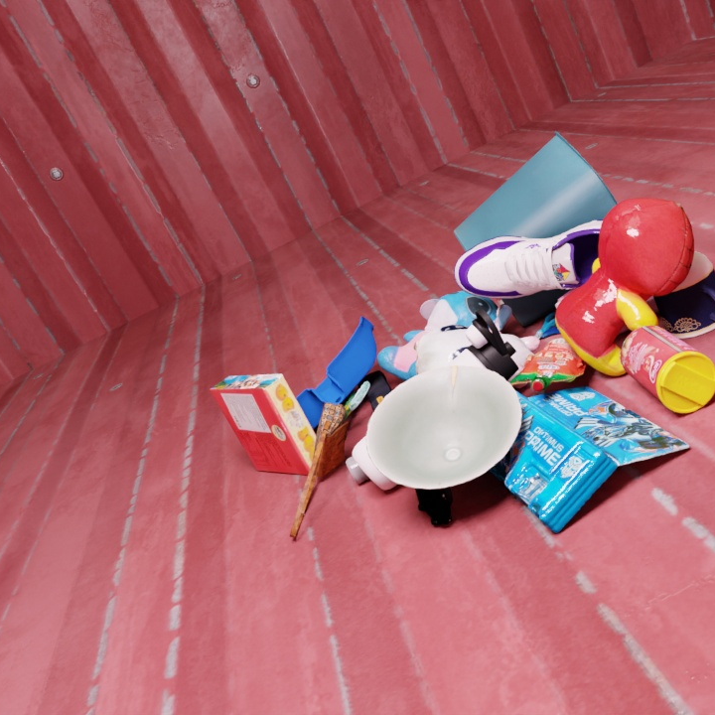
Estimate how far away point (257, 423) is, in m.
1.24
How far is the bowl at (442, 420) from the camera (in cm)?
99.3
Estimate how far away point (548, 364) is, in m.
1.09
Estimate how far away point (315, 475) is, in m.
1.12
